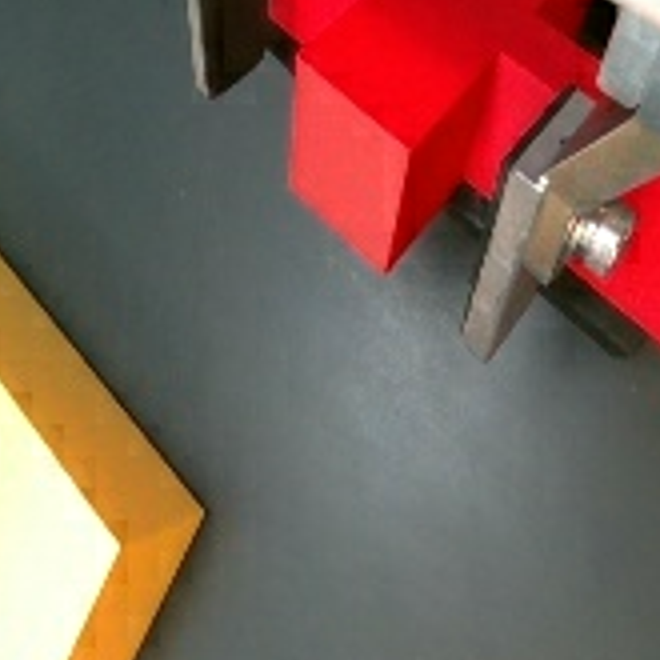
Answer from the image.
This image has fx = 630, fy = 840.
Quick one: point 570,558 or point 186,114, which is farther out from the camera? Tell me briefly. Point 186,114 is farther.
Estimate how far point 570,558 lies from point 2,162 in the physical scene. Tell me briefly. About 262 mm, straight-line.
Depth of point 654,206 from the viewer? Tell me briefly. About 128 mm.
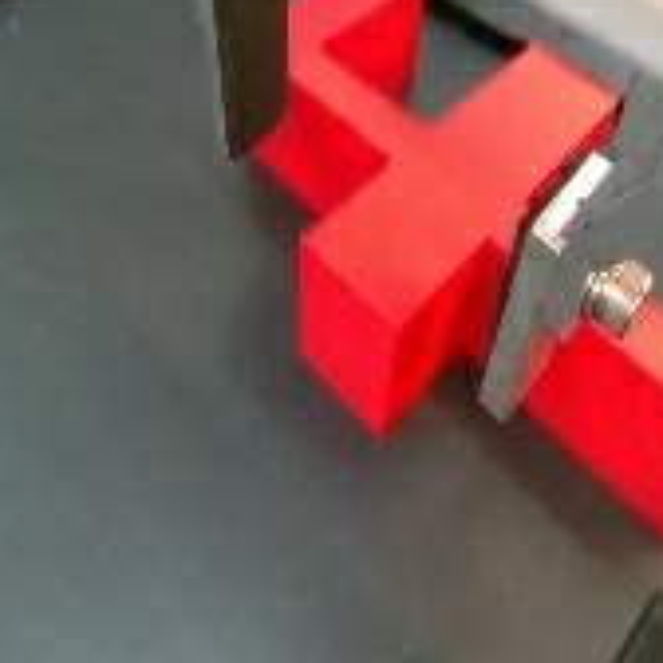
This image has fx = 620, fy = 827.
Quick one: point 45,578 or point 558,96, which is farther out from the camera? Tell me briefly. Point 558,96 is farther.
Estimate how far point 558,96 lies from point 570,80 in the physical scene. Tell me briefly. About 9 mm, straight-line.
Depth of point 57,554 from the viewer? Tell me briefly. About 133 mm.
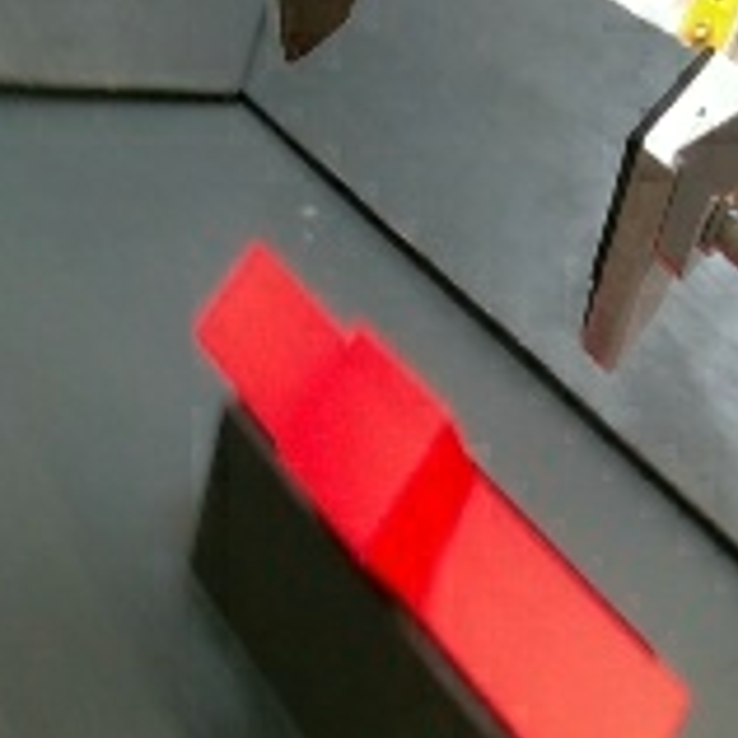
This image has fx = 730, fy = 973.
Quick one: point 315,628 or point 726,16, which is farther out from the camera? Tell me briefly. Point 726,16 is farther.
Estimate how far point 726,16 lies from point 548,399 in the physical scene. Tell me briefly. About 256 mm, straight-line.
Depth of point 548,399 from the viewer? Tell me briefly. About 398 mm.
